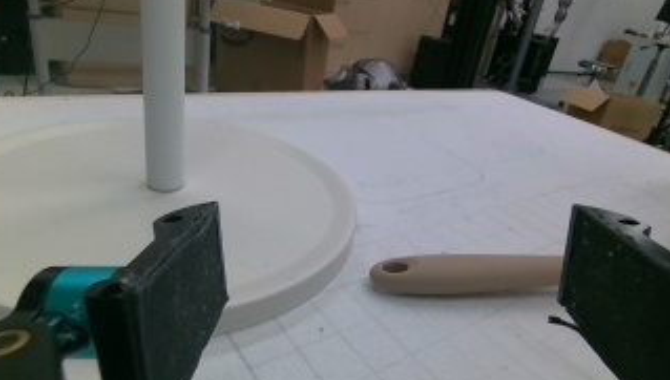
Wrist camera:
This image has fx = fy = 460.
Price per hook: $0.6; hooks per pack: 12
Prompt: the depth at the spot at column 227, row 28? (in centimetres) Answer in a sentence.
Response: That's 237.0 centimetres.

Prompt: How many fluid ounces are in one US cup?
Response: 8 fluid ounces

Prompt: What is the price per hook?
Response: $0.6

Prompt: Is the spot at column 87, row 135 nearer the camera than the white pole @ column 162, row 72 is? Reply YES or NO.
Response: NO

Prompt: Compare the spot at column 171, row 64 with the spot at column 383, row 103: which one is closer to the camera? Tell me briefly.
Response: Going with the spot at column 171, row 64.

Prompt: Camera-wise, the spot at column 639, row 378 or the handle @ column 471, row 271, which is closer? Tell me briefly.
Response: Looks like the spot at column 639, row 378.

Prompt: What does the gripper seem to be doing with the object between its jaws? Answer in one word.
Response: Grasping

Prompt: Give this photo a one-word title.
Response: Workbench

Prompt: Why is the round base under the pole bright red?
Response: The round base isn't red; it is an off-white colour.

